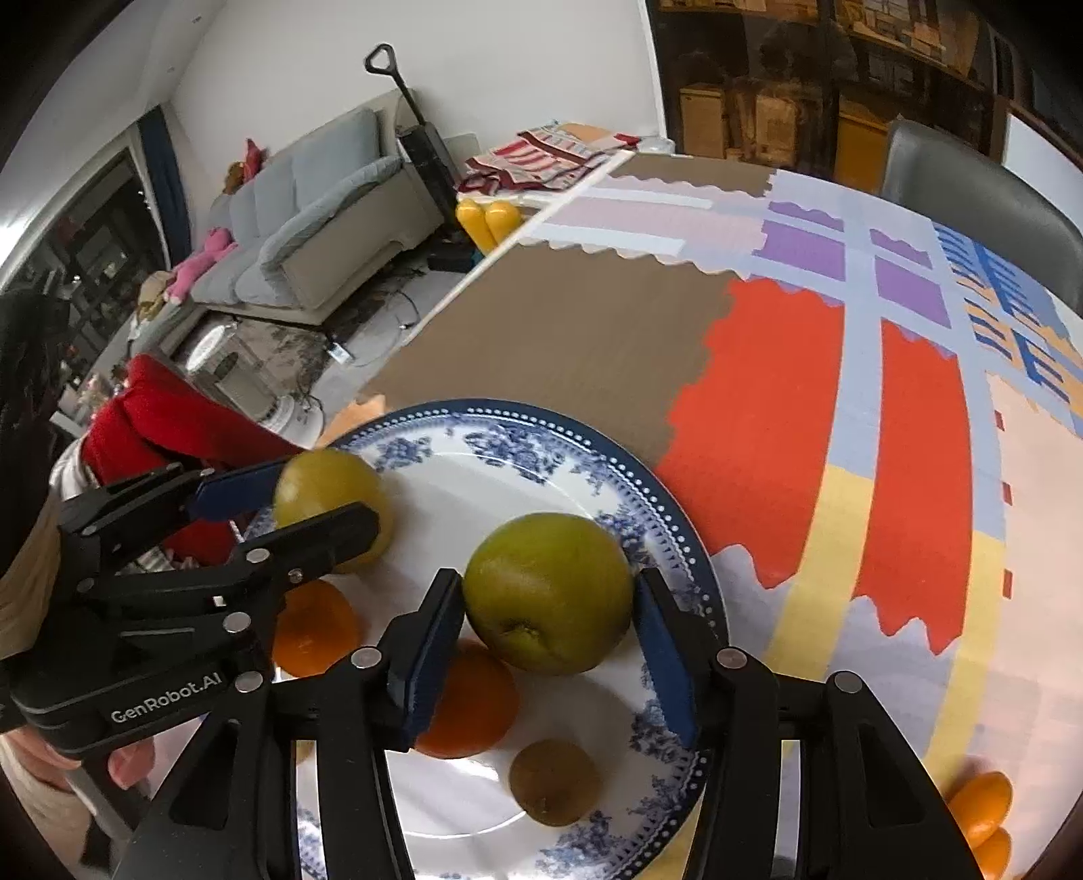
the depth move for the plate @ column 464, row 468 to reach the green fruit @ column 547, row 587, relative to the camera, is closer
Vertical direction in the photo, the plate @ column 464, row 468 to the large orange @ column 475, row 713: down.
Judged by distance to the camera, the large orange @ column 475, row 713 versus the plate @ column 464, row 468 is closer.
